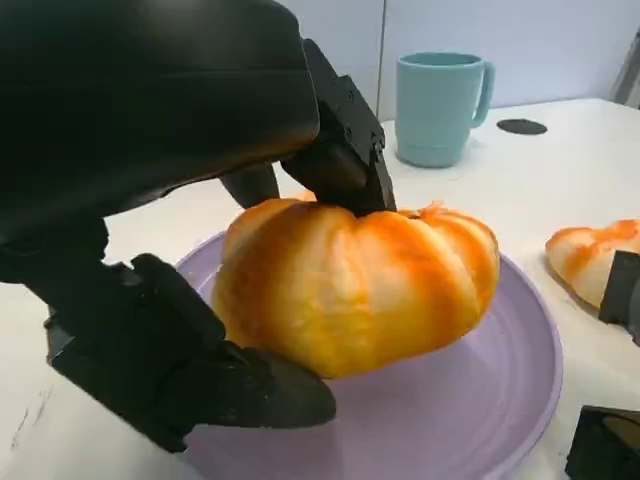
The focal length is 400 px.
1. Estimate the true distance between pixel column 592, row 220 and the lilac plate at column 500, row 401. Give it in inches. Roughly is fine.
9 inches
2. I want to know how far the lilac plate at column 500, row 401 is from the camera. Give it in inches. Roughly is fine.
7 inches
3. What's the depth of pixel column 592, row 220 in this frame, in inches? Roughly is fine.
13 inches
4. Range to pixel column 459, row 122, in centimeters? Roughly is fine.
40 centimeters
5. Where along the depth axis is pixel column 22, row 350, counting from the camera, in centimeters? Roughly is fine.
22 centimeters
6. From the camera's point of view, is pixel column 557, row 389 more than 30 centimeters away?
no
